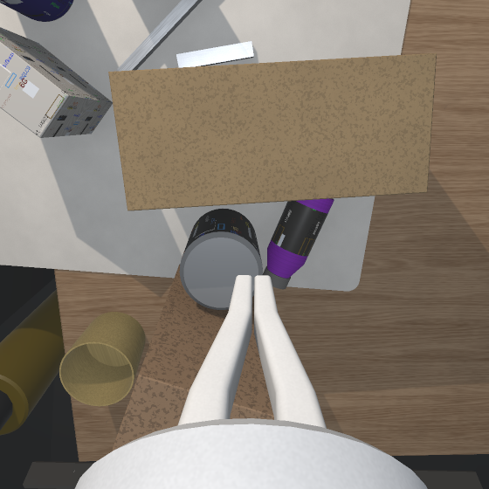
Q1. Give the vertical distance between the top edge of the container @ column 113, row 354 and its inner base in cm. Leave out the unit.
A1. 6.9

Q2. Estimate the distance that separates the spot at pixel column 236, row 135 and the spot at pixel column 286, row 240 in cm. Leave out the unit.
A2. 16.7

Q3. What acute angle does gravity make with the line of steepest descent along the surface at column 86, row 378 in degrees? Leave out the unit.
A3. 2

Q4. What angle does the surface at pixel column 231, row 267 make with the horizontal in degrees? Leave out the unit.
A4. 0

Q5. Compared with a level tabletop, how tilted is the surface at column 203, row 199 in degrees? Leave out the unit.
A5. 0

